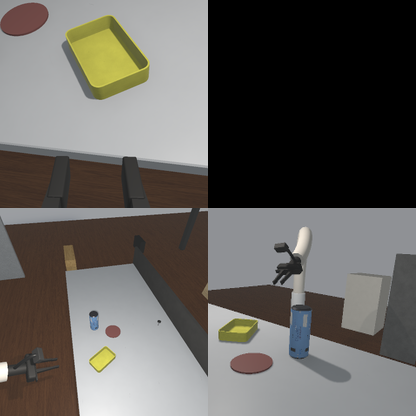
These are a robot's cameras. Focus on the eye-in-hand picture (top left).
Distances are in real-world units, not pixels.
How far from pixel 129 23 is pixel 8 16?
245mm

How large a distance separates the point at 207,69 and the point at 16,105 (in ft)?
0.91

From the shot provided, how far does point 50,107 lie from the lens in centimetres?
33.4

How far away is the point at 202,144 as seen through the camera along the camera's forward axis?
0.28 metres

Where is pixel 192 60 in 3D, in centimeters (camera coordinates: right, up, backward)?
(12.8, 6.3, -35.2)

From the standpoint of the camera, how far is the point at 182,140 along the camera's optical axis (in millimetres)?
285

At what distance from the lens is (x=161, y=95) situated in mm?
324

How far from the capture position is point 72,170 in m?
1.02

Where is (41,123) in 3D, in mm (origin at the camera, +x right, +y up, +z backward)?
(-86, -27, -320)

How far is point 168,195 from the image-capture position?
92.6cm

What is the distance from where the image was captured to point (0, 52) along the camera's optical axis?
412 mm

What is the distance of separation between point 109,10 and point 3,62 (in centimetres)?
21.7

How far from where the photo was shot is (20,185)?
1.00m

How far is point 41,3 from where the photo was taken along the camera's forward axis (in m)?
0.48

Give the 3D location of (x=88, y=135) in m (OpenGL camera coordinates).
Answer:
(-0.020, -0.040, -0.302)

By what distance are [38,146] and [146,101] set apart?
0.506 ft
